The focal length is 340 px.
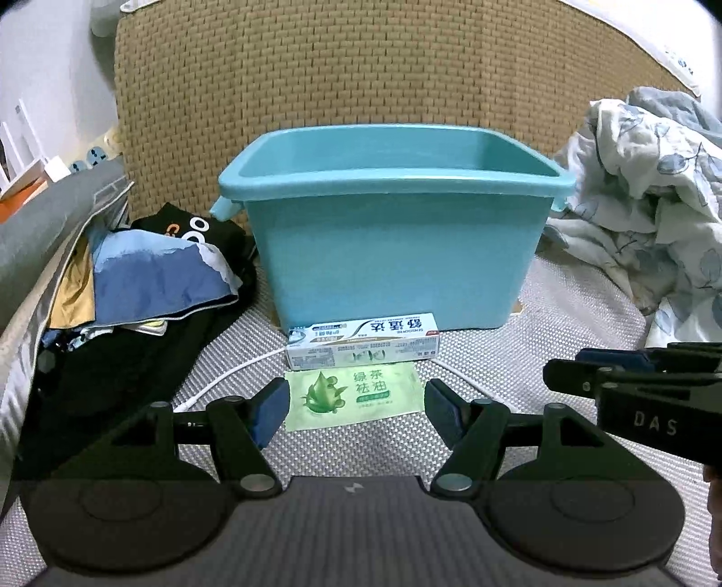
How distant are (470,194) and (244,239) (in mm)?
296

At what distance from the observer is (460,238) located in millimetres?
233

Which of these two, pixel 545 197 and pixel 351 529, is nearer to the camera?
pixel 351 529

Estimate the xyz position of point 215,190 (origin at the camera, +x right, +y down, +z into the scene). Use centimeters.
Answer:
(-20.1, -16.0, 43.2)

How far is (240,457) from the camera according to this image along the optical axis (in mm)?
67

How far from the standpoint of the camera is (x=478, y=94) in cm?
38.6

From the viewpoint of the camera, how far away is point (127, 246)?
0.29 meters

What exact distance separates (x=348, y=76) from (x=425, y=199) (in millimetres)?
285

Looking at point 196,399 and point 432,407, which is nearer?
point 432,407

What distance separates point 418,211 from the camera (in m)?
0.21

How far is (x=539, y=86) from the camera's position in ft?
1.23

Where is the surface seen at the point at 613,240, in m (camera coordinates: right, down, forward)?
(0.309, -0.075, 0.316)

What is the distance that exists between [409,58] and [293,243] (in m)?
0.33

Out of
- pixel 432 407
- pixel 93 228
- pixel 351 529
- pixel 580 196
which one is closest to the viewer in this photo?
pixel 351 529

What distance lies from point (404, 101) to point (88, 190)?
0.43 meters

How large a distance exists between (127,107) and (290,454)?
50.3 cm

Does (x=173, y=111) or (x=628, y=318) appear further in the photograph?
(x=173, y=111)

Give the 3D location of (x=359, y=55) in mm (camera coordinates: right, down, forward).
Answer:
(3, -323, 356)

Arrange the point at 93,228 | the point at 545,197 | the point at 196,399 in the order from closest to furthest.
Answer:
1. the point at 545,197
2. the point at 196,399
3. the point at 93,228

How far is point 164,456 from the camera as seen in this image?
0.206 ft

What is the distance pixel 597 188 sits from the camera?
12.66 inches

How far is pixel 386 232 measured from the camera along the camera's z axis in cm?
22.6

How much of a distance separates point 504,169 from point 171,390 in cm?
37.2
